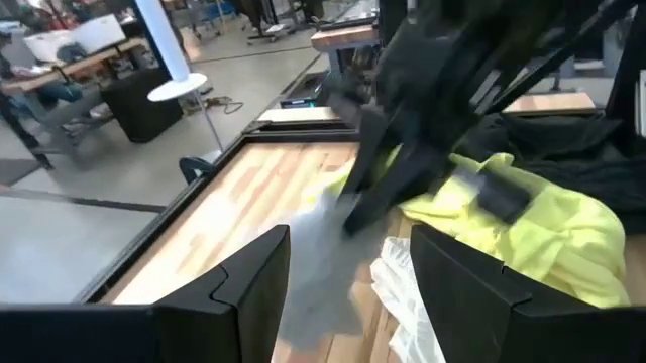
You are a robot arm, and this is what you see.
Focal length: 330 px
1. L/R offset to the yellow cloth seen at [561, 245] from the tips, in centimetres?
right 20.9 cm
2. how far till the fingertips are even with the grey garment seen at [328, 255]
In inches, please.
roughly 3.5 in
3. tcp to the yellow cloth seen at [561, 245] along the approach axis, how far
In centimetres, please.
roughly 16.9 cm
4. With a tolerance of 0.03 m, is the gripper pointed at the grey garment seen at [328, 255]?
no
